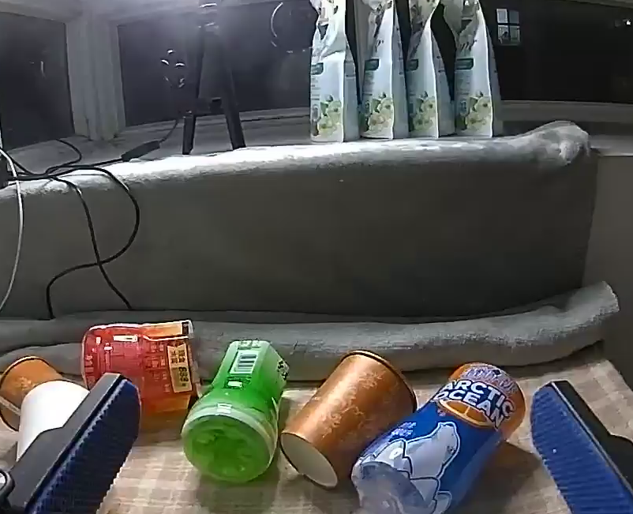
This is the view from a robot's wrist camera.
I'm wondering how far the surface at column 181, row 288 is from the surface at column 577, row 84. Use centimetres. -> Approximately 115.4 centimetres.
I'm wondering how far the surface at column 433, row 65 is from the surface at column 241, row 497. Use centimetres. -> Approximately 49.9 centimetres.
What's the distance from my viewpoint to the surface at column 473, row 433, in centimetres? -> Approximately 26.7 centimetres.
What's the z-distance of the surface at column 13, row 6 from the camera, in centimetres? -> Approximately 74.8 centimetres.
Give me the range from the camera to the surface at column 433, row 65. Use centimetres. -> Approximately 54.0 centimetres.
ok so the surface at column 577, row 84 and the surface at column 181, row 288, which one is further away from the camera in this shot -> The surface at column 577, row 84.
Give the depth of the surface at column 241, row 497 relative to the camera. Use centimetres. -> Approximately 30.2 centimetres.
